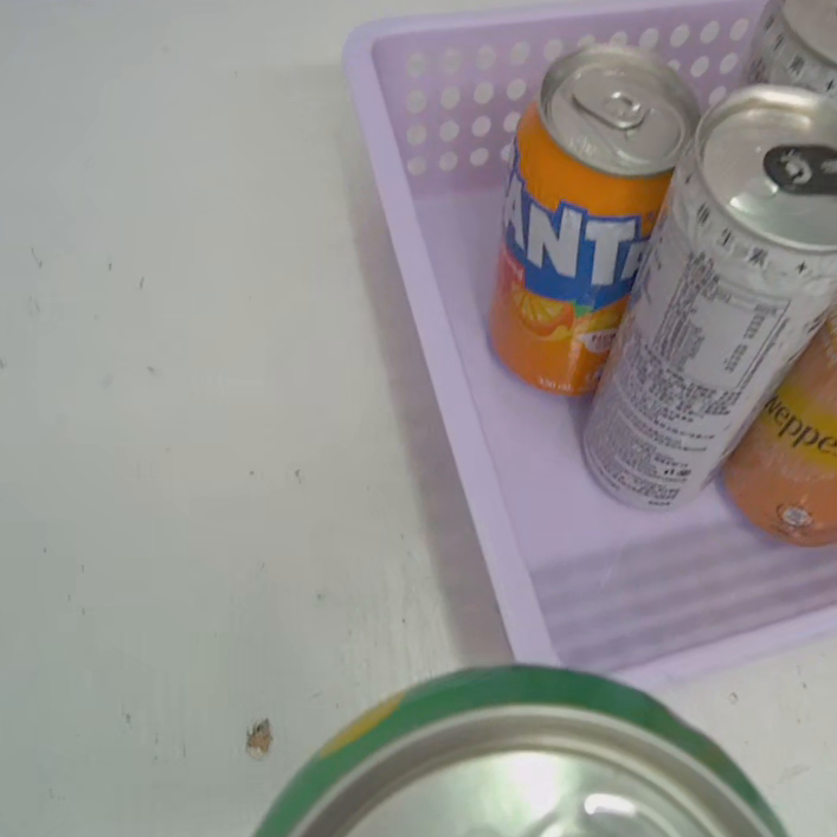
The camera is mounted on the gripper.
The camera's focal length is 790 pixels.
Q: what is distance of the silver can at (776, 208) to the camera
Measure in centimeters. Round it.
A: 21 cm
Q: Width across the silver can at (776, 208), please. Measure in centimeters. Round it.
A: 5 cm
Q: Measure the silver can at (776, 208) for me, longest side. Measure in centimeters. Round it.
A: 15 cm
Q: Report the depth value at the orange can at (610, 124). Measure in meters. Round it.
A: 0.26 m
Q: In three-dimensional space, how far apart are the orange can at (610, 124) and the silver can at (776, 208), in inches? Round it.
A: 3 in
